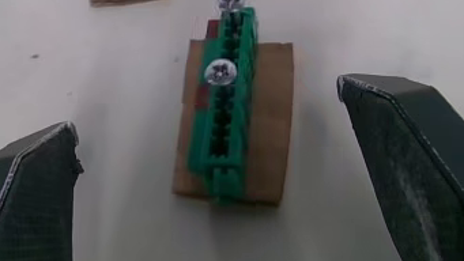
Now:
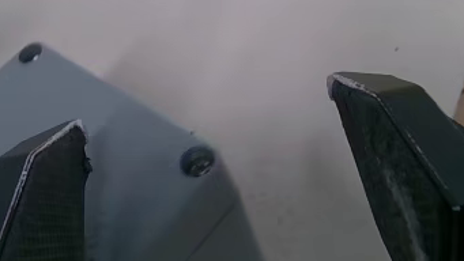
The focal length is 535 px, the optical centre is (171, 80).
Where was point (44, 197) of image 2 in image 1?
on the gripper
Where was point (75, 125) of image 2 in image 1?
on the gripper
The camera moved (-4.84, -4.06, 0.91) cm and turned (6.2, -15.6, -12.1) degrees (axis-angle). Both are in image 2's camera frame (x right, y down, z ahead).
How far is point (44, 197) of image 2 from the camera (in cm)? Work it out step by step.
Same point in image 1: it moves with the camera, so can't triangulate
Estimated depth ≈ 8.5 cm
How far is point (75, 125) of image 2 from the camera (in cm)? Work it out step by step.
Same point in image 1: it moves with the camera, so can't triangulate
Estimated depth ≈ 11.1 cm
